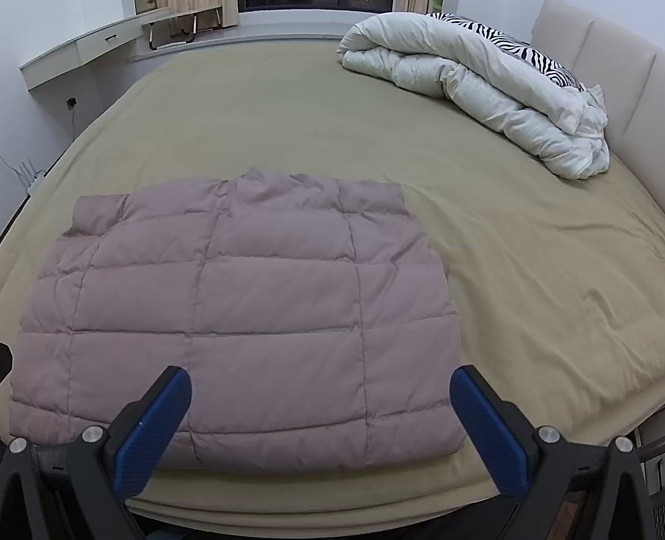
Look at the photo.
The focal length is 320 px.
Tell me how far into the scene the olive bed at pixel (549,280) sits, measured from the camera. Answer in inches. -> Approximately 15.7 in.
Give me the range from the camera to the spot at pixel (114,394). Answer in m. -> Approximately 0.205 m.
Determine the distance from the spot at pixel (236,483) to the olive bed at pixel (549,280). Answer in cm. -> Approximately 48.2 cm.
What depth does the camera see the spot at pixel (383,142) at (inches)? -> Approximately 24.7 in.
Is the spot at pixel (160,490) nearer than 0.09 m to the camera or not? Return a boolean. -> False
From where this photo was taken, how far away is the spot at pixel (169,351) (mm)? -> Approximately 239 mm.
